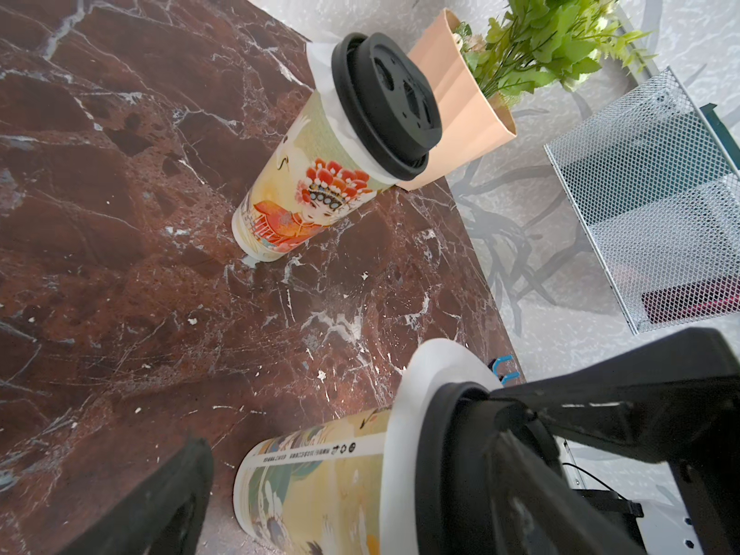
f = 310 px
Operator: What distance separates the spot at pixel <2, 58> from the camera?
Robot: I'd say 19.7 cm.
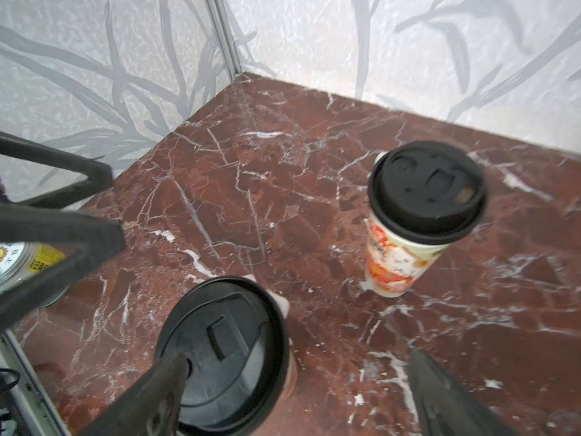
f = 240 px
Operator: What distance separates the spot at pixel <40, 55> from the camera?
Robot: I'd say 43.2 cm.
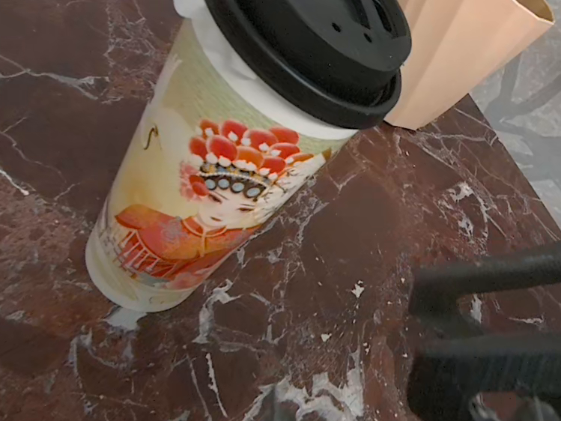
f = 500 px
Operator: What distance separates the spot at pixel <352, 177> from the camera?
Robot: I'd say 44.7 cm.
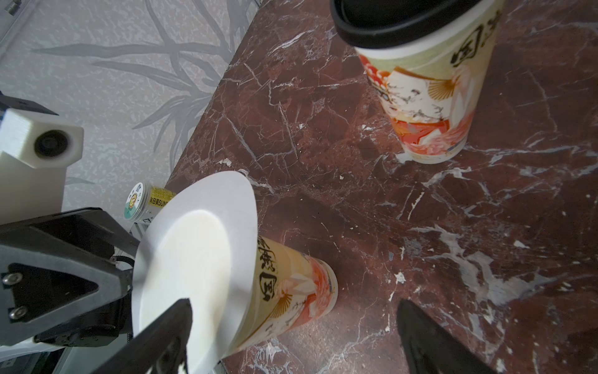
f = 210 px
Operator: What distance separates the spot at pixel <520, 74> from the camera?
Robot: I'd say 20.7 cm.
